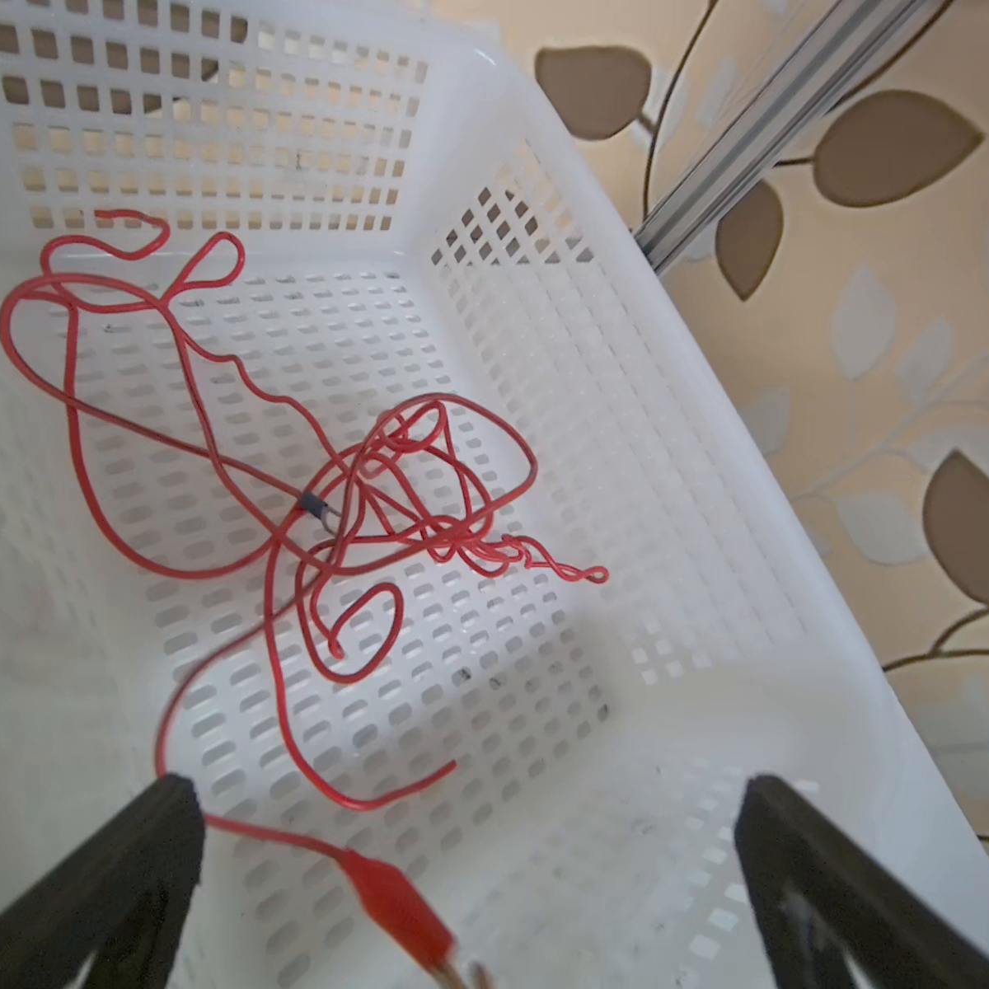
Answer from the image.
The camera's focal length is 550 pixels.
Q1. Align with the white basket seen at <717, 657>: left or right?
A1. right

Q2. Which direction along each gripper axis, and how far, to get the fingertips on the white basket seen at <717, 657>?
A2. right: 113 mm / down: 85 mm / forward: 129 mm

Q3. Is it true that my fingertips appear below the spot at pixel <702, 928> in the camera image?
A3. no

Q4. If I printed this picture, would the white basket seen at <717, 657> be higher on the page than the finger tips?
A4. yes

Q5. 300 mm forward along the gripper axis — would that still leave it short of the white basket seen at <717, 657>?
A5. no

